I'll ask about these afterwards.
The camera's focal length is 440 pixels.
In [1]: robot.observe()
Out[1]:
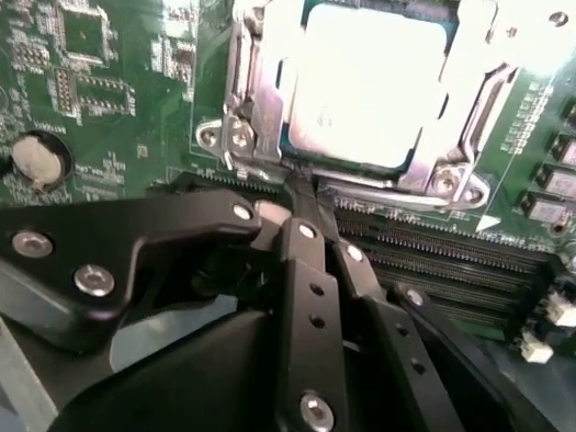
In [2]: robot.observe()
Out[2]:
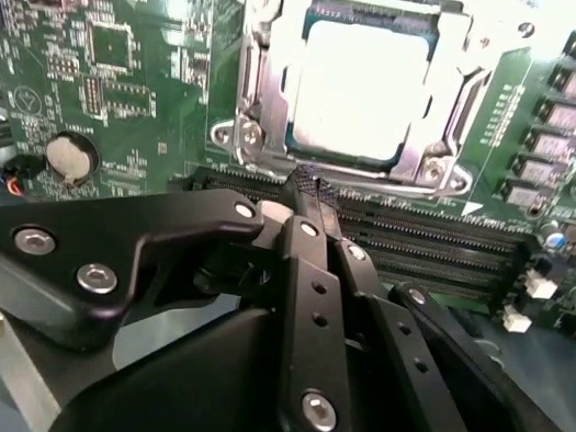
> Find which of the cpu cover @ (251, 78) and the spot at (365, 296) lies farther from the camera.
the cpu cover @ (251, 78)
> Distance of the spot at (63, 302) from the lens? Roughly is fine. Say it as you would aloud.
sixty-four millimetres
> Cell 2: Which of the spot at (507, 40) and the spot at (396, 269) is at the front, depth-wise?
the spot at (507, 40)
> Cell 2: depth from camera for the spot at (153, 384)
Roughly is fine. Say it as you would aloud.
sixty-two millimetres
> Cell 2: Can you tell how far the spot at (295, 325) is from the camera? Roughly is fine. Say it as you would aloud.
seventy-six millimetres
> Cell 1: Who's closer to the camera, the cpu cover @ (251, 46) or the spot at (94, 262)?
the spot at (94, 262)
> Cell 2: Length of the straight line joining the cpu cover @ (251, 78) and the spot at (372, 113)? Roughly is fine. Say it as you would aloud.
forty-four millimetres
